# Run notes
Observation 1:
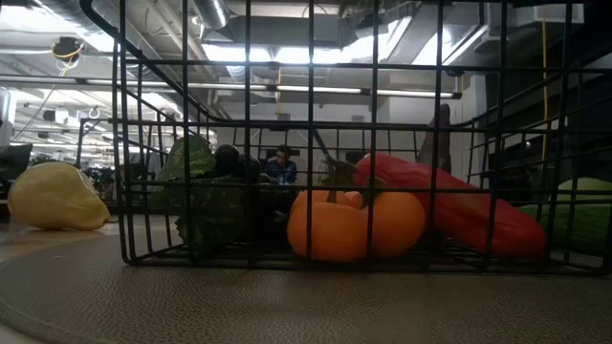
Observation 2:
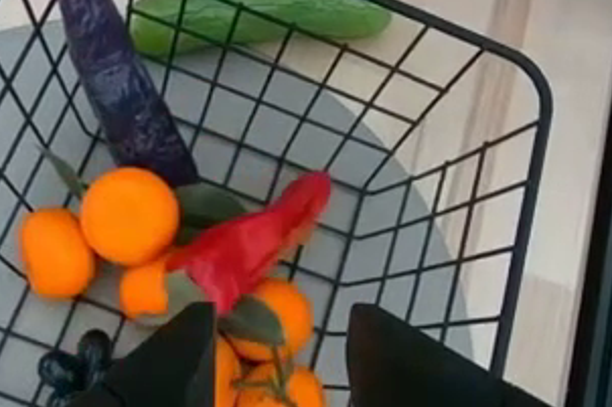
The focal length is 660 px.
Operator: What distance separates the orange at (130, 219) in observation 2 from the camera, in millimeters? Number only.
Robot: 304
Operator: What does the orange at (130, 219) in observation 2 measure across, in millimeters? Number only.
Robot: 45
